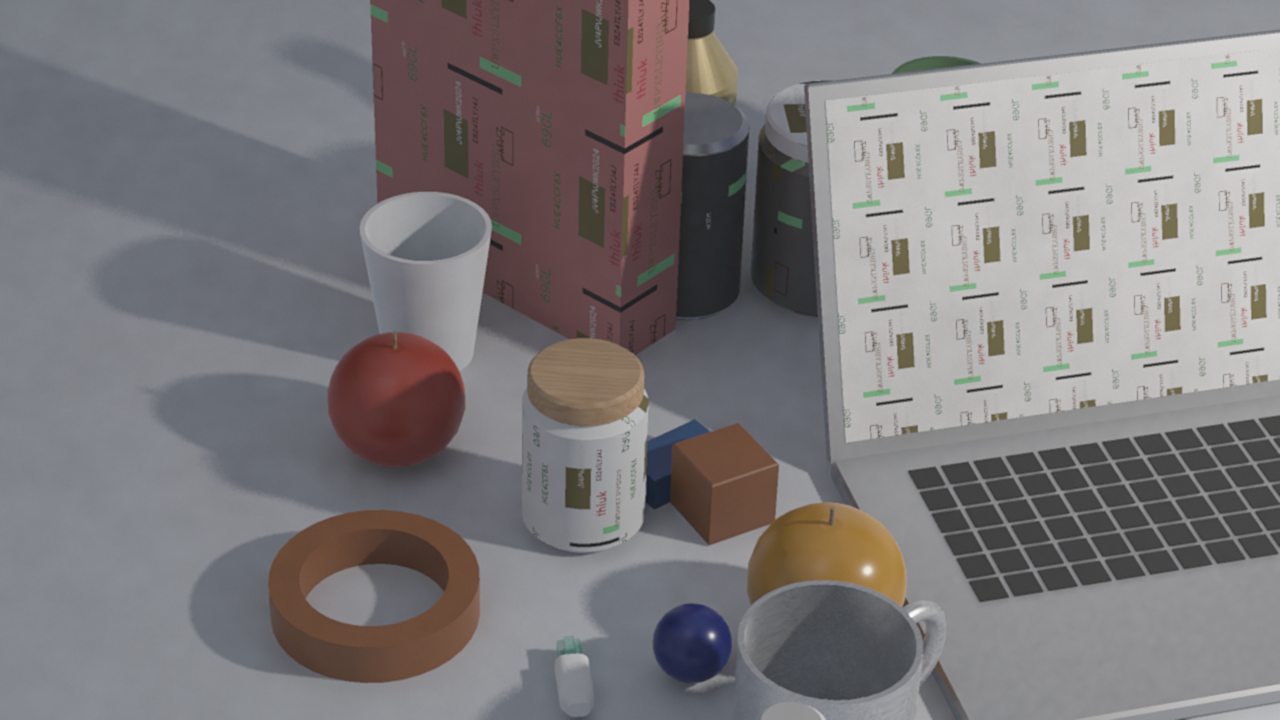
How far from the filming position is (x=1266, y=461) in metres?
1.52

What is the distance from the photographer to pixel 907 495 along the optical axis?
1.49 m

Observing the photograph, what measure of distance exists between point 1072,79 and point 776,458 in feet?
0.86

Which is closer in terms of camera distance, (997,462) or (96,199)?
(997,462)

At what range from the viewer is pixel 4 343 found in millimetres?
1599

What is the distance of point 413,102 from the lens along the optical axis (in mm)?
1616

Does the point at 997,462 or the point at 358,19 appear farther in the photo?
the point at 358,19

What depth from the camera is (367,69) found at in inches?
73.37

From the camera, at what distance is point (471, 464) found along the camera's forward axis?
1.52 m

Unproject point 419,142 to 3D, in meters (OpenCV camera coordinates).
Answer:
(-0.130, -0.129, 1.629)

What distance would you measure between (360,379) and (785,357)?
0.883 ft

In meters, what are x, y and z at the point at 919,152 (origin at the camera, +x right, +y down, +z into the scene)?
(0.150, -0.112, 1.483)

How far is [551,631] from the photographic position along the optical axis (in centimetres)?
140.9

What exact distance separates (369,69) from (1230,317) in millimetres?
627

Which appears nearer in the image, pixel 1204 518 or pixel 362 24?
pixel 1204 518

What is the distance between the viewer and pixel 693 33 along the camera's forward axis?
5.394 feet

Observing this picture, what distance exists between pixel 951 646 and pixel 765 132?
1.180 feet

